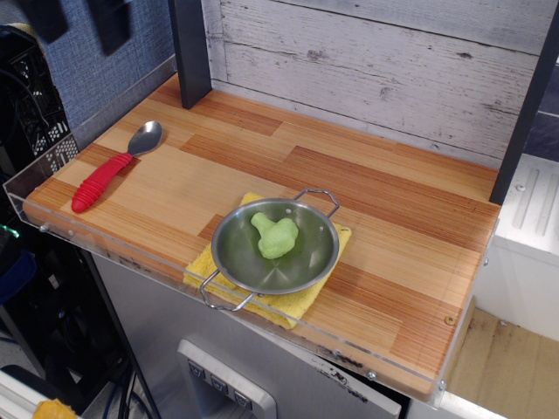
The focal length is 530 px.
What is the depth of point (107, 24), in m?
0.34
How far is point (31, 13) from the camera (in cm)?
36.5
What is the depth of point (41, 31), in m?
0.38
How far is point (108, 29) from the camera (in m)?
0.35
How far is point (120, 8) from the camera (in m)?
0.36
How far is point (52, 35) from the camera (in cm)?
38.5
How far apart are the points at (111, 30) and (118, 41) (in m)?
0.02
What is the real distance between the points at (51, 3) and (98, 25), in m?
0.06
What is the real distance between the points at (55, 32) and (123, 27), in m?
0.06
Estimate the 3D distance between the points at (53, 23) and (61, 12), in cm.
1.1
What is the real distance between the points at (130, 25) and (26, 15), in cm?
7.3
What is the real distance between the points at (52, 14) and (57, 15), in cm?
0.4
